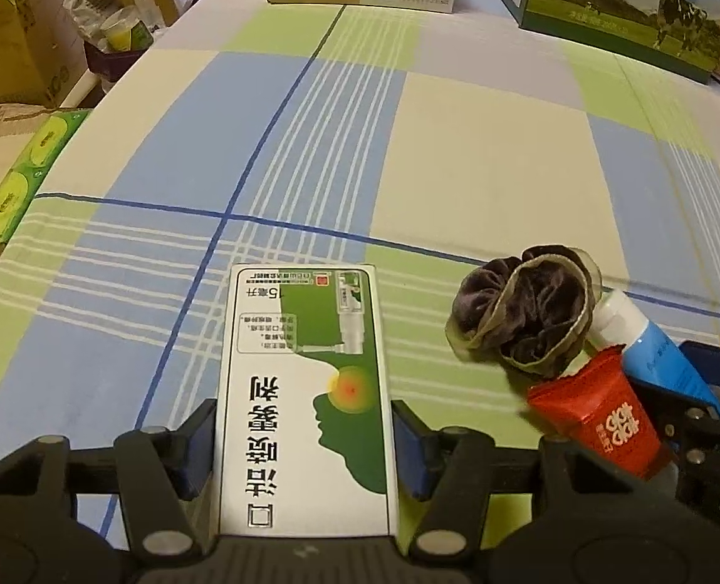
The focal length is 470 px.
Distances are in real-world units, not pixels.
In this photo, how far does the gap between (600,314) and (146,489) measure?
0.606ft

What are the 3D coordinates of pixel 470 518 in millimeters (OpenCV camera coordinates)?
(19, 36, 68)

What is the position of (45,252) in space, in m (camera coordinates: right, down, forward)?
(-0.165, -0.022, 0.206)

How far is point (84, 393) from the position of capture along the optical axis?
168 mm

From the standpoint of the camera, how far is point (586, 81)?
35.5cm

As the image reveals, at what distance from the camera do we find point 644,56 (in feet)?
1.335

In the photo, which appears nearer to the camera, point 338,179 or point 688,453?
point 688,453

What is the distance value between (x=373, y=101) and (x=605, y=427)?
0.242 meters

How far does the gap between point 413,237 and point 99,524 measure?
0.624ft

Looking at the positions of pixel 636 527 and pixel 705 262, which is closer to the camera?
pixel 636 527

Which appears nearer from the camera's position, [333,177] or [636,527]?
[636,527]

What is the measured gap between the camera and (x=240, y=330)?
0.149m

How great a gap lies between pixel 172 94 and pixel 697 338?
1.209 ft

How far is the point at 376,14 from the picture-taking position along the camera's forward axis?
38.4cm

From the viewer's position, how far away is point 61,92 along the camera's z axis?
0.813 meters

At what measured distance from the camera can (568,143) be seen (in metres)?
0.294

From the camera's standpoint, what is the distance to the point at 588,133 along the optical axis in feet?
1.002

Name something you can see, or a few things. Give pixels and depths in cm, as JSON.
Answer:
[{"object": "box", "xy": [304, 393], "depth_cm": 13.9}]
